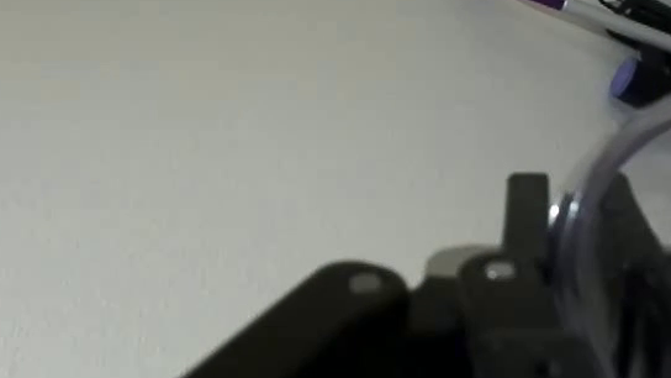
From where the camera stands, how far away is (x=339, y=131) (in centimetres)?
108.9

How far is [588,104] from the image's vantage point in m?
1.279

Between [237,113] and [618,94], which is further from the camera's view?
[618,94]

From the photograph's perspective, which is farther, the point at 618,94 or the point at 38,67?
the point at 618,94

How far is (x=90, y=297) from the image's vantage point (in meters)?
0.874

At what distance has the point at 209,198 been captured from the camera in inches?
38.45

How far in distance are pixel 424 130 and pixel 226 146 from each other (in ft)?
0.872

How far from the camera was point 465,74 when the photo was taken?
1.219 meters

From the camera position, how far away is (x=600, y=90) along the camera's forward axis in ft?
4.272

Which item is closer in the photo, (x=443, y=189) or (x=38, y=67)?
(x=38, y=67)

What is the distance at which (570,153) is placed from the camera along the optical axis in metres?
1.216

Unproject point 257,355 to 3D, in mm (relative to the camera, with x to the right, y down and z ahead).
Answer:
(-9, 20, 110)

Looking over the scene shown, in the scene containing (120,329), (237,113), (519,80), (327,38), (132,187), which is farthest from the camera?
(519,80)

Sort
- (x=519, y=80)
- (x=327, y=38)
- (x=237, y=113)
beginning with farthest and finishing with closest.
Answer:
(x=519, y=80) → (x=327, y=38) → (x=237, y=113)

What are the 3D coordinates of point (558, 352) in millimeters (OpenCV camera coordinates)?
(25, 18, 100)

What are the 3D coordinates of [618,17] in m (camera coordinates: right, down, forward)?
(0.419, -0.253, 1.302)

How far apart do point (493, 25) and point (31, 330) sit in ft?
2.505

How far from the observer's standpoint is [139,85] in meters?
1.023

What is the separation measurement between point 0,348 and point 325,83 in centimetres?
49.1

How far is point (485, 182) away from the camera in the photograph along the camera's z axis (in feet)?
3.721

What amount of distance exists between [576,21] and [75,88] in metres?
0.742

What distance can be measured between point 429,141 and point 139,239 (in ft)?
1.287

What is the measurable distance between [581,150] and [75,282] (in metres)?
0.695
